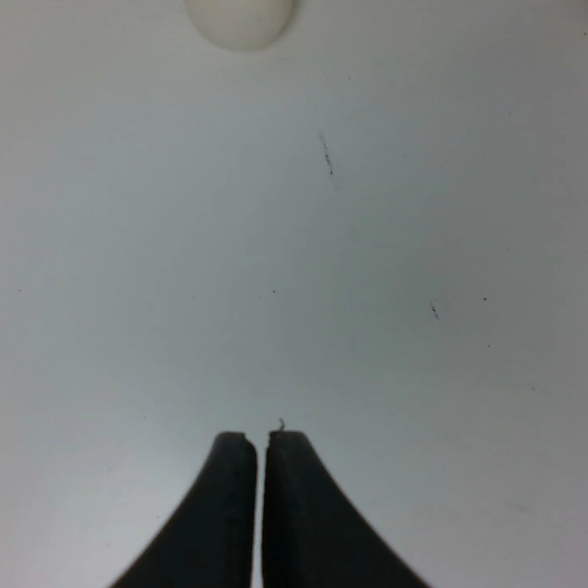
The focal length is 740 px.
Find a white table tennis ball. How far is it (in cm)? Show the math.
Location: (237, 29)
Edges: (193, 24), (285, 24)
Span in the image = 285 - 193 = 92 px
True span ≈ 3.4 cm
Depth = focal length * true span / span in the image = 740 * 3.4 / 92 = 27.3 cm
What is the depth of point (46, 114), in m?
0.289
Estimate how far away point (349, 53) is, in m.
0.287
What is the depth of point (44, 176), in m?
0.287
